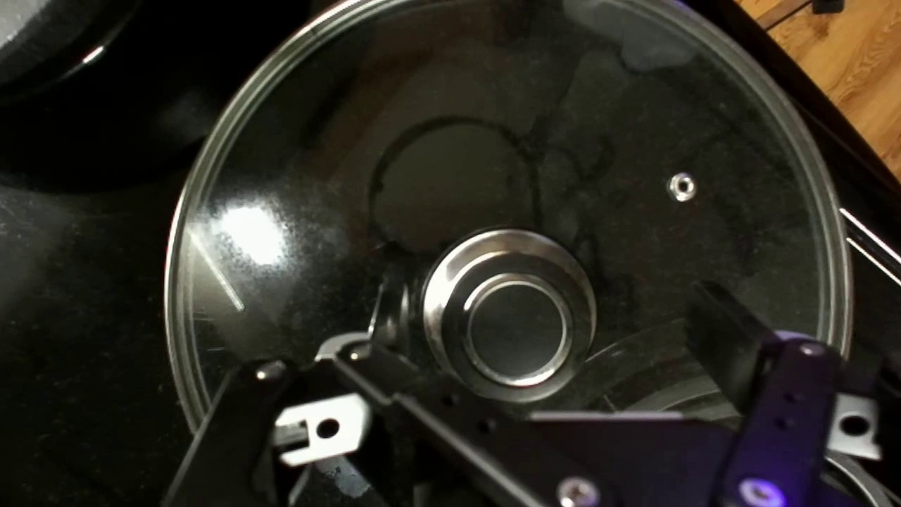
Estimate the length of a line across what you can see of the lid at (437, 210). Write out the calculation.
Actual span ≈ 26.5 cm
Edges: (176, 215), (834, 203)
Span in the image = sqrt((834 - 176)^2 + (215 - 203)^2) = 658 px
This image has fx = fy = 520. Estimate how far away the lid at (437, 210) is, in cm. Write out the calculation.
Distance from the camera = focal length * actual span / span in the image = 520 * 26.5 / 658 = 20.9 cm
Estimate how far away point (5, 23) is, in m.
0.138
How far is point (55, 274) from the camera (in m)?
0.215
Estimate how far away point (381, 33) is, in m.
0.208
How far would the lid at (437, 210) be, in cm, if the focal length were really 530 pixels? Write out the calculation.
Distance from the camera = focal length * actual span / span in the image = 530 * 26.5 / 658 = 21.3 cm
